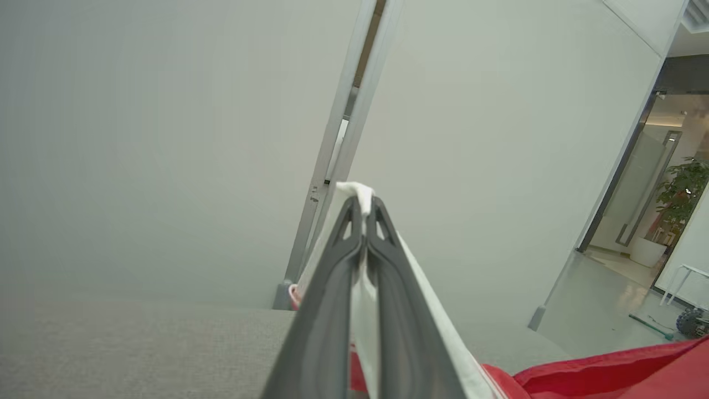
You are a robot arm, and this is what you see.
Input: is the spot at pixel (260, 189) nearer to camera compared to the spot at pixel (480, 344)
Output: nope
Input: How far does the spot at pixel (390, 25) lie from the point of view of this shot? Roughly is fine.
Output: About 0.61 meters from the camera.
Input: Quick one: how much further out is the spot at pixel (171, 283) than the spot at pixel (107, 342)? Roughly is fine.
Output: The spot at pixel (171, 283) sits 0.36 meters further back.
